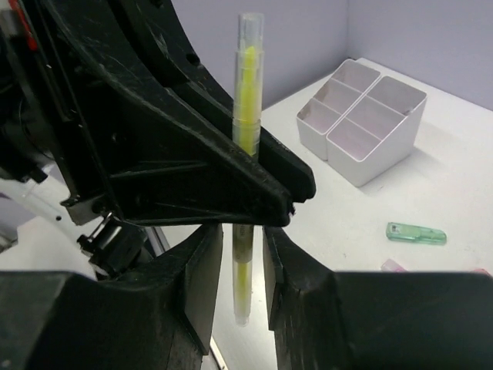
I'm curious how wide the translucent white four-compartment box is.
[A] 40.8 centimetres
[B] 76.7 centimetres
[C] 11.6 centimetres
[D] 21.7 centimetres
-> D
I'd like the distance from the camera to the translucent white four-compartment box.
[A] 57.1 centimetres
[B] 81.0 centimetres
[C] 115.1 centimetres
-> A
